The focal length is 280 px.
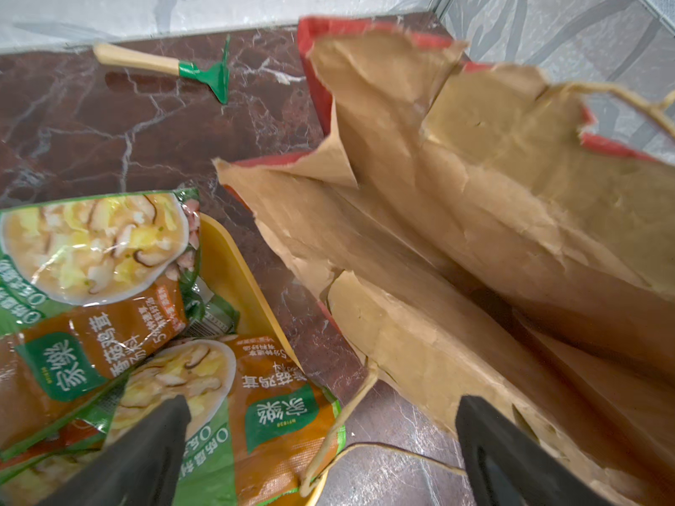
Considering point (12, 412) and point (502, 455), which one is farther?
point (12, 412)

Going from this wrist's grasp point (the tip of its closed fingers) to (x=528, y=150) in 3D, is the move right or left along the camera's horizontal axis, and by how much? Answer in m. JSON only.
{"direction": "right", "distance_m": 0.086}

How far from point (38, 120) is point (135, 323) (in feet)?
0.875

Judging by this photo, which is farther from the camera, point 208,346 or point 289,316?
point 289,316

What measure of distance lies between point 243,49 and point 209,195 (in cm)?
24.4

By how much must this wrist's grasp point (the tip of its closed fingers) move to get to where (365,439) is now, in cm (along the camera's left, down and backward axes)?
(-3.3, 12.3, -18.9)

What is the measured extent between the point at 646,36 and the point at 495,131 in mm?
622

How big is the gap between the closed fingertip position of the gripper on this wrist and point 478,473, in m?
0.049

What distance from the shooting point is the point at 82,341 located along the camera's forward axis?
17.3 cm

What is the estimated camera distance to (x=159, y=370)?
0.625ft

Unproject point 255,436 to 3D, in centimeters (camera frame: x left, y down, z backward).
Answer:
(4.3, 8.9, -14.6)

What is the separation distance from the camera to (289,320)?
300mm

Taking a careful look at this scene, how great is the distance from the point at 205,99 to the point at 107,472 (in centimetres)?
40.2

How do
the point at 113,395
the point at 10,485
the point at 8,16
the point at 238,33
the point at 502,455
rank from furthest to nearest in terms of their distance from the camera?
the point at 238,33 → the point at 8,16 → the point at 113,395 → the point at 10,485 → the point at 502,455

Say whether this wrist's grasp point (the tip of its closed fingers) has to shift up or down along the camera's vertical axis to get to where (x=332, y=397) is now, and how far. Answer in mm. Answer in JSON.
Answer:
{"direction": "down", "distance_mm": 34}

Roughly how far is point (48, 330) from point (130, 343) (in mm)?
45

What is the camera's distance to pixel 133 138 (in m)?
0.312

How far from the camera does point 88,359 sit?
17.4 centimetres

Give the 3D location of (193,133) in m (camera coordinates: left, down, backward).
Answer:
(0.179, -0.138, -0.340)

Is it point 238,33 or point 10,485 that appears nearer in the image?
point 10,485

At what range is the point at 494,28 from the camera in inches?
24.71

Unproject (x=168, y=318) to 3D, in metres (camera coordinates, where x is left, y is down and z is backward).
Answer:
(0.130, 0.047, -0.210)

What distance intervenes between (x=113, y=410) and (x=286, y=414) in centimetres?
14.0

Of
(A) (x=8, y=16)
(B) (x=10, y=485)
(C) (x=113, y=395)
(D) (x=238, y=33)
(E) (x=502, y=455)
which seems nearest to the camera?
(E) (x=502, y=455)

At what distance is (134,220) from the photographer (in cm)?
19.0

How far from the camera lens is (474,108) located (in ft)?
0.404

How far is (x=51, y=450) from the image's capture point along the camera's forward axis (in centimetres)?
16.4
